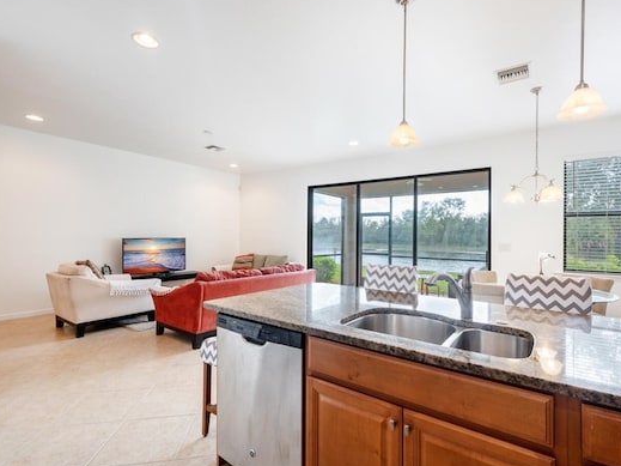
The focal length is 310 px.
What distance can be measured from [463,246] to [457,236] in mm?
182

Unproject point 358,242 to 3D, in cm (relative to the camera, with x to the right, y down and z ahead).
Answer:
(97, 19, 614)

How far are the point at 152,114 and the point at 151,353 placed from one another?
2.88 metres

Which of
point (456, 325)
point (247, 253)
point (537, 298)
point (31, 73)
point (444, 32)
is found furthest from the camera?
point (247, 253)

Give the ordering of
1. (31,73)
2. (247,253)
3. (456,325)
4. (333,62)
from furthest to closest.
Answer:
1. (247,253)
2. (31,73)
3. (333,62)
4. (456,325)

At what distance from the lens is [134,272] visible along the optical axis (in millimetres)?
5856

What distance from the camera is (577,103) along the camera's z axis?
1464 mm

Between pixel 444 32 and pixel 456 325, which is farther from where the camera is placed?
pixel 444 32

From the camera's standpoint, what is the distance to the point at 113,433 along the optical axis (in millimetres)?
2203

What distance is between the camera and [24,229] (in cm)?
508

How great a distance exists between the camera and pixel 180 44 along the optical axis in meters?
2.67

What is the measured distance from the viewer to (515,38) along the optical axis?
226cm

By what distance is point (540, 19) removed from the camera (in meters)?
2.05

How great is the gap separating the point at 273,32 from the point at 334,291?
197 cm

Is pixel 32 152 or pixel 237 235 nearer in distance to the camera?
pixel 32 152

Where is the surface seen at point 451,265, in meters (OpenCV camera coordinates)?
(2.36, 0.54, 5.01)

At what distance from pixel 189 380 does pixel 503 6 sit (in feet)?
12.4

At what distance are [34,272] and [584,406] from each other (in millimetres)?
6574

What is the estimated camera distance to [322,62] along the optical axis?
9.06 ft

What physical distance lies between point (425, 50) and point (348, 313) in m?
2.20

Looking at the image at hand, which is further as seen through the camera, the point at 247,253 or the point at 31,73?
the point at 247,253

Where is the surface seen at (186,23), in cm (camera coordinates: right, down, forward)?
(-89, -152, 240)

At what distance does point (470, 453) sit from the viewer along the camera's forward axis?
0.95 metres
